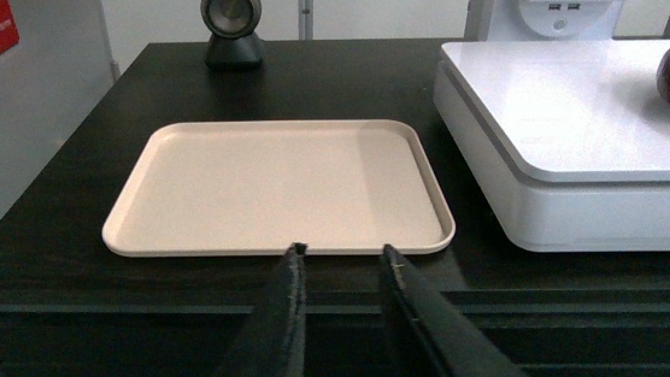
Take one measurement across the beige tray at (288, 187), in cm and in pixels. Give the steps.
Actual size ~ 30.0 cm
Edges: (123, 189), (437, 186)
Size in pixels = sqrt((437 - 123)**2 + (189 - 186)**2) = 314 px
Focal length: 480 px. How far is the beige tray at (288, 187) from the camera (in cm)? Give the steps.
Depth = focal length * actual size / size in pixels = 480 * 30.0 / 314 = 45.9 cm
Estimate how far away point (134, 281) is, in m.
0.380
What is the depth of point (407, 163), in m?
0.507
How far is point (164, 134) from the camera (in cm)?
56.7
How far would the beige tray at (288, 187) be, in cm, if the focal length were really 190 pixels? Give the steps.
Depth = focal length * actual size / size in pixels = 190 * 30.0 / 314 = 18.2 cm
